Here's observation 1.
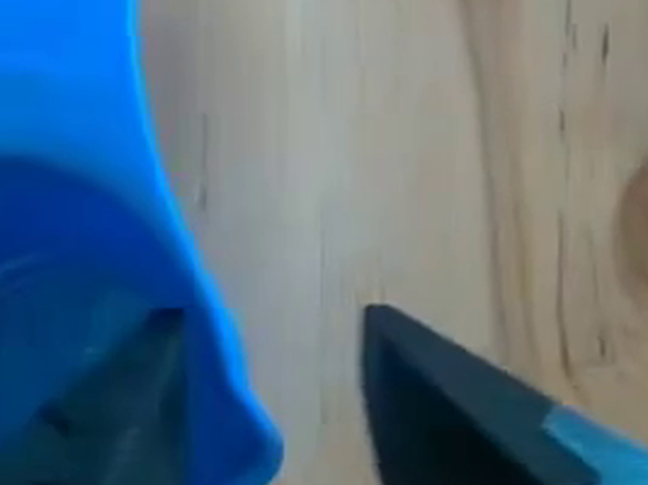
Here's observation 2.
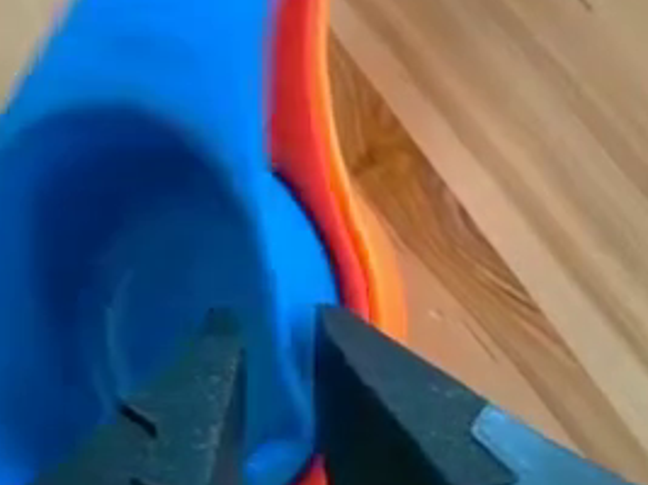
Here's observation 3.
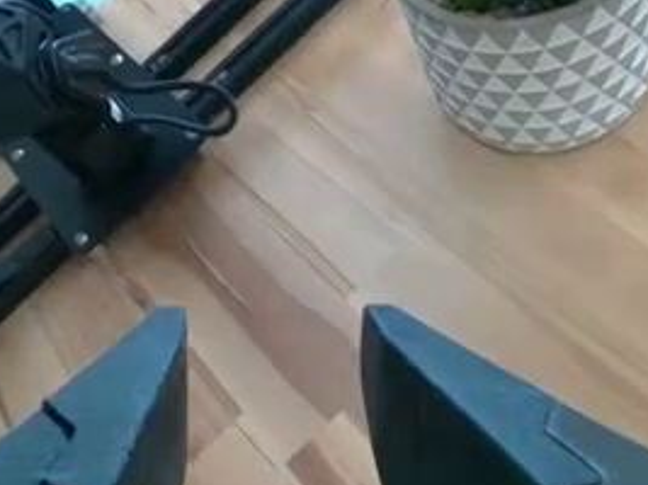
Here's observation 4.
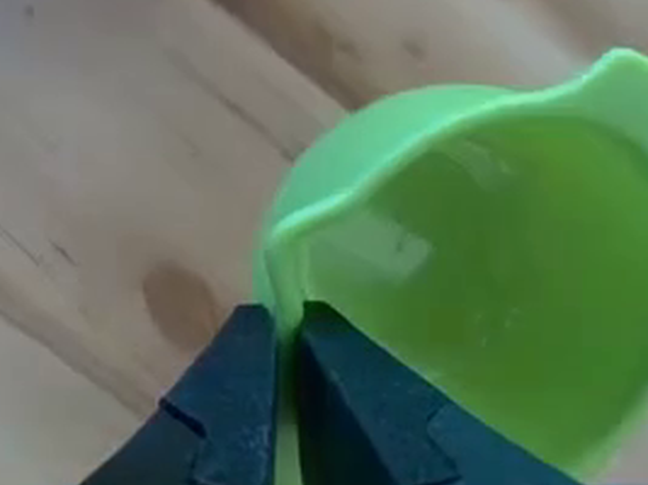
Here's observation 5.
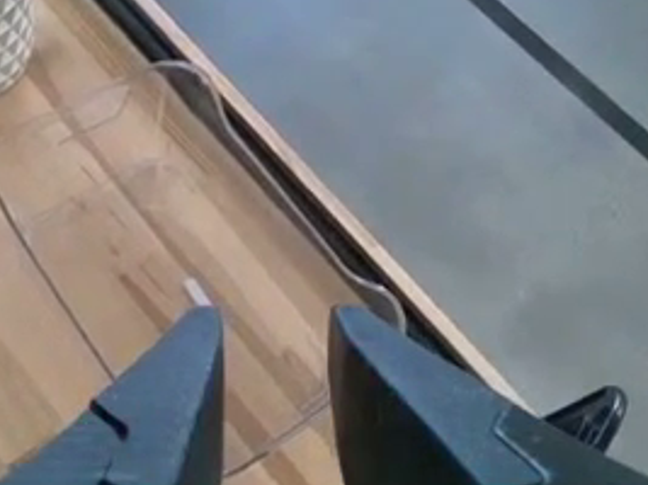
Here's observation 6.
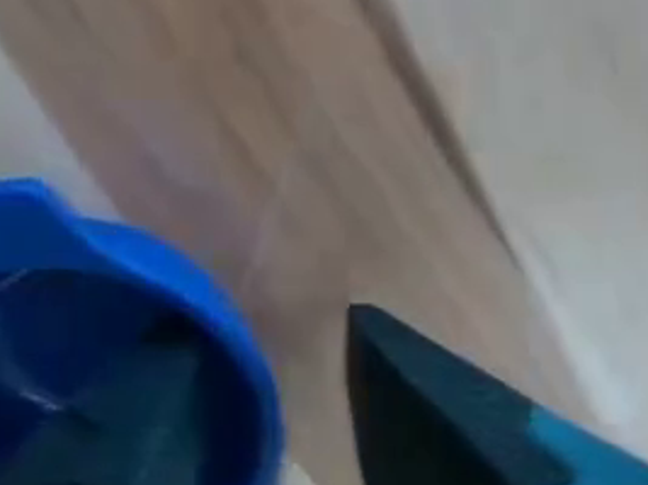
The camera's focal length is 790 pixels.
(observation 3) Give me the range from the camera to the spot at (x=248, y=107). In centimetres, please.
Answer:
That's 56.2 centimetres.
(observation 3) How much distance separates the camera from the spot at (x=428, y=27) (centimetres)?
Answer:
I'd estimate 40.6 centimetres.
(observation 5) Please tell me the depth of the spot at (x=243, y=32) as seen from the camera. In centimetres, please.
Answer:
Maybe 184.1 centimetres.
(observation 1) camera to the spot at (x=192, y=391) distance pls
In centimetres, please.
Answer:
I'd estimate 9.8 centimetres.
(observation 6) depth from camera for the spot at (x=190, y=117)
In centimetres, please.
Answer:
The spot at (x=190, y=117) sits about 10.1 centimetres away.
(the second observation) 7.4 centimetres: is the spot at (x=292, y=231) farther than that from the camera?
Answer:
yes
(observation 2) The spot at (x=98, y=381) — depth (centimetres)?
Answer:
The camera is 13.2 centimetres from the spot at (x=98, y=381).
